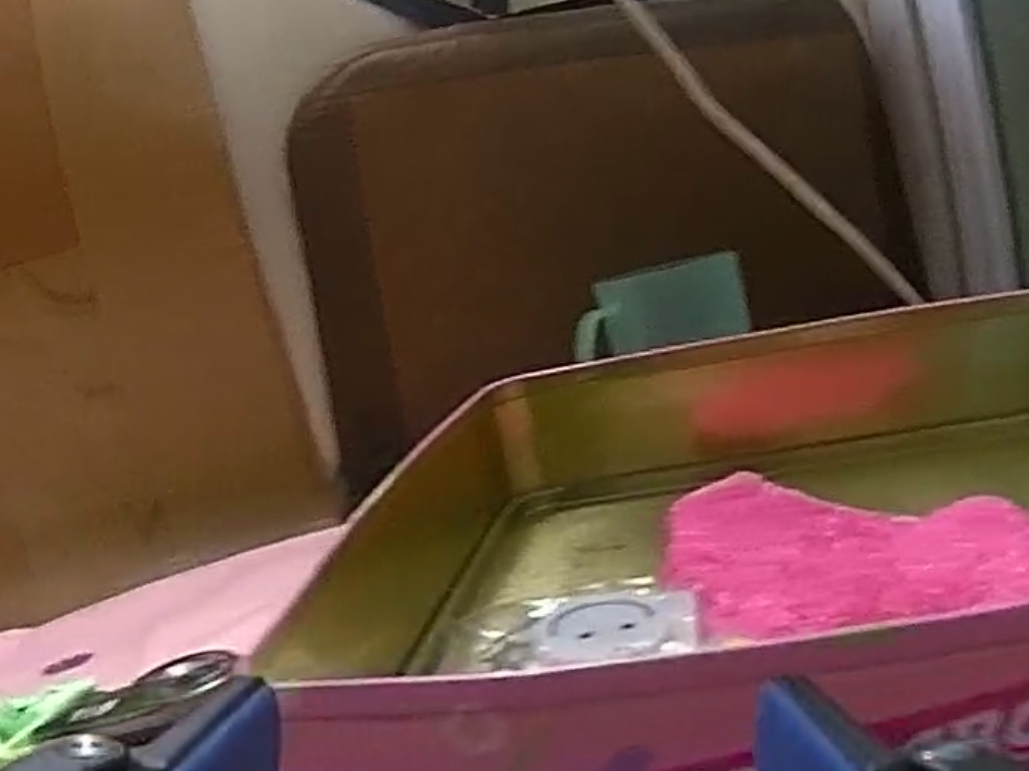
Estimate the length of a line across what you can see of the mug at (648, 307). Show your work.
Real size ≈ 9.0 cm
Edges: (579, 320), (743, 290)
Size in pixels = √((743 − 579)² + (320 − 290)²) = 167 px
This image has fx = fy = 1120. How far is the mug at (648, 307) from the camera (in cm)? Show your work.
Distance = focal length × real size ÷ size in pixels = 1120 × 9.0 ÷ 167 = 60.4 cm
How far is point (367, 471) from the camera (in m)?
0.633
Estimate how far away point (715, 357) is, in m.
0.510
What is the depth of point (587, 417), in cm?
52.7
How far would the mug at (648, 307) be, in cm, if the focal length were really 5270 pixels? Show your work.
Distance = focal length × real size ÷ size in pixels = 5270 × 9.0 ÷ 167 = 284.0 cm
